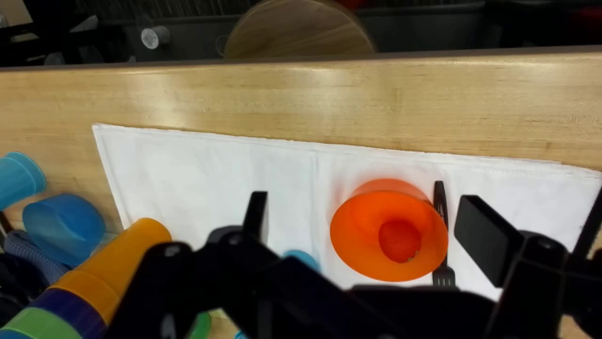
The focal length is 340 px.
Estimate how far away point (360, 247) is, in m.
0.406
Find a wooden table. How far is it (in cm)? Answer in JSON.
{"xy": [235, 103], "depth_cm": 39.3}
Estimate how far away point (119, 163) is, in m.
0.475
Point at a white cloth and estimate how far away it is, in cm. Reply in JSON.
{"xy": [212, 174], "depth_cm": 44.8}
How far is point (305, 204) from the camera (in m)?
0.431
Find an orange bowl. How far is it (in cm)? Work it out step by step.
Position in the image: (350, 235)
Opposite edges: (351, 196), (428, 272)
Span in pixels = √((428 - 351)² + (272 - 196)²) = 108 px
True span ≈ 11.8 cm
Distance = focal length · true span / span in pixels = 340 · 11.8 / 108 = 37.1 cm
